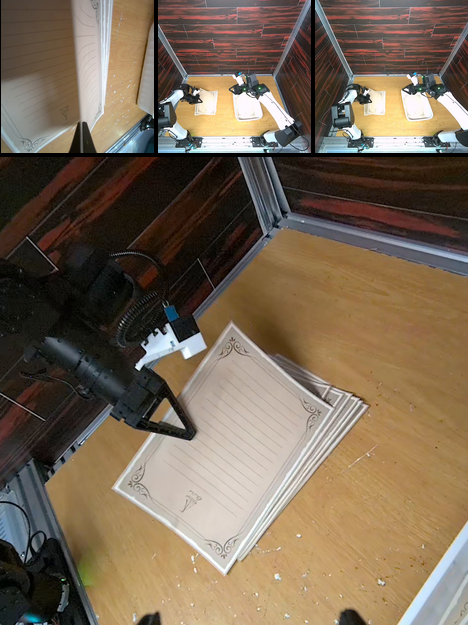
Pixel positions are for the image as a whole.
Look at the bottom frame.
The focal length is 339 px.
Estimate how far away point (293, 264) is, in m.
0.65
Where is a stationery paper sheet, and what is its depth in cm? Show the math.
Location: (237, 451)
Endpoints: (171, 527), (282, 370)
Apparent size = √((282 - 171)² + (527 - 370)²) = 192 px
Physical size ≈ 27.1 cm
Distance = focal length × physical size / apparent size = 339 × 27.1 / 192 = 47.8 cm
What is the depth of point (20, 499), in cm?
68.1
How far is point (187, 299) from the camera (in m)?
0.74
